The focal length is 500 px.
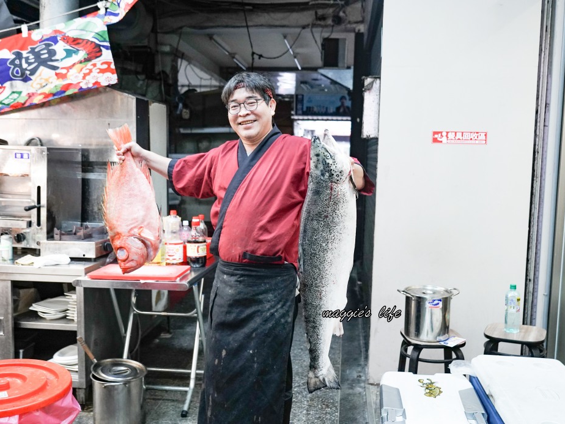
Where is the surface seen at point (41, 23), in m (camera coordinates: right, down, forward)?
(-2.11, -1.65, 4.42)

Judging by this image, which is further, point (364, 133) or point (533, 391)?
point (364, 133)

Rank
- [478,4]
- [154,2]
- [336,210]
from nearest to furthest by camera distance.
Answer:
[336,210], [478,4], [154,2]

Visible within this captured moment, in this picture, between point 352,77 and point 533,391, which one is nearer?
point 533,391

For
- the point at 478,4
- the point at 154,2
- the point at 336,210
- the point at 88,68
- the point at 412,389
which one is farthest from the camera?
the point at 154,2

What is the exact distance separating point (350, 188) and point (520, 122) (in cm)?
249

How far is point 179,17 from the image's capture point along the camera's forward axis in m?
7.28

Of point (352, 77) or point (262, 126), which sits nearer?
point (262, 126)

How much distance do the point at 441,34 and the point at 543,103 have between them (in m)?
0.87

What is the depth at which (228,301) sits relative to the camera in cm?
233

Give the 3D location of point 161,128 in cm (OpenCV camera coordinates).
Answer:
(-128, -88, 529)

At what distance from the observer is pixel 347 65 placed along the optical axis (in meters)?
8.56

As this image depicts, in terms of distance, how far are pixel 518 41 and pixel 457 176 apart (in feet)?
3.35

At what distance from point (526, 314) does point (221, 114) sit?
7.66 meters

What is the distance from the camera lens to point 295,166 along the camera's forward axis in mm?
2189

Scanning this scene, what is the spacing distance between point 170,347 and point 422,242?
8.72 ft

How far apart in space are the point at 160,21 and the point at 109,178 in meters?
6.21

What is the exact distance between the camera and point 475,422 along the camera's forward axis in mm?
1884

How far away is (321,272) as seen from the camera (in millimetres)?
1684

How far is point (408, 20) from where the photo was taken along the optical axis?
11.7 ft

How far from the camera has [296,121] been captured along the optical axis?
969 centimetres

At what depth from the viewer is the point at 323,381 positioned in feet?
5.89

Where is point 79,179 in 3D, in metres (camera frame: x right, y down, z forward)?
(-1.81, -0.29, 4.49)
